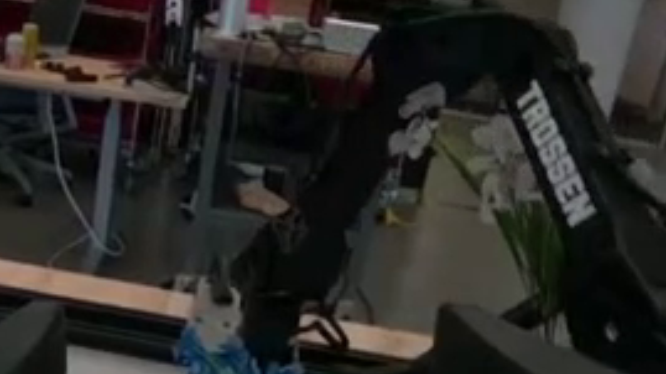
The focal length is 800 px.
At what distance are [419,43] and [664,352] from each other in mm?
257

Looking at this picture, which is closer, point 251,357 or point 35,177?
point 251,357

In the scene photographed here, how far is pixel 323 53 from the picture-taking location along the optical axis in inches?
111.91

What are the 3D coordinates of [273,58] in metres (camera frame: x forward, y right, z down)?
(2.782, -0.213, -0.442)

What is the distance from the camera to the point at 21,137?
3.572 m

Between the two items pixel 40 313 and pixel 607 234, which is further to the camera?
pixel 607 234

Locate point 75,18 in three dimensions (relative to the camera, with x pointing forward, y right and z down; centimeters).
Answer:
(330.5, -109.7, -72.1)

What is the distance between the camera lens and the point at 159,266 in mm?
3206

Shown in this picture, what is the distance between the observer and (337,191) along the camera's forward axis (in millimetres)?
683

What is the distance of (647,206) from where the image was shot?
500 millimetres

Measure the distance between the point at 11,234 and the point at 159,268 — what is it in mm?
687

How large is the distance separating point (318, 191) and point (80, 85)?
2234 mm

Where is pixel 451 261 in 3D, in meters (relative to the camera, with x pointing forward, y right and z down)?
(3.921, 0.535, 0.351)

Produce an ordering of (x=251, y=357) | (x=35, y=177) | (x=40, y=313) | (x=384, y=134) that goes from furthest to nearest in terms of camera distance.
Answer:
1. (x=35, y=177)
2. (x=251, y=357)
3. (x=384, y=134)
4. (x=40, y=313)

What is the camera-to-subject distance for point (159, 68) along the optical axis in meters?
3.066

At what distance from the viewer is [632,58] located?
5487mm

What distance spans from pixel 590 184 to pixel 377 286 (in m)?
2.985

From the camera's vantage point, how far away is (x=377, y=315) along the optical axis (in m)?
3.125

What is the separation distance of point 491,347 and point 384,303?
3213 mm

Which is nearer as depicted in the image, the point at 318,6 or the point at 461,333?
the point at 461,333

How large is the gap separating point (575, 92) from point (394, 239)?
3594 mm

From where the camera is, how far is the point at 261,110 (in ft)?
11.438

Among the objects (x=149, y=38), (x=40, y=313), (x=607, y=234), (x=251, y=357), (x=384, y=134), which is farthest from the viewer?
(x=149, y=38)
